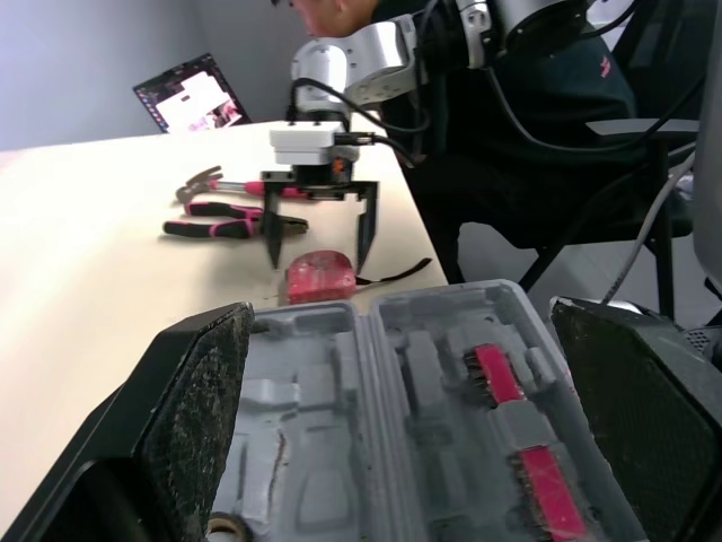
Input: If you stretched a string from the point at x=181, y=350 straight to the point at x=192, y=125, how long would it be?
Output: Around 1.023 metres, point to point.
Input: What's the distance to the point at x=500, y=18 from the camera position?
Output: I'd estimate 0.328 metres.
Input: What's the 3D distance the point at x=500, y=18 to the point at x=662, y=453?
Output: ~0.344 metres
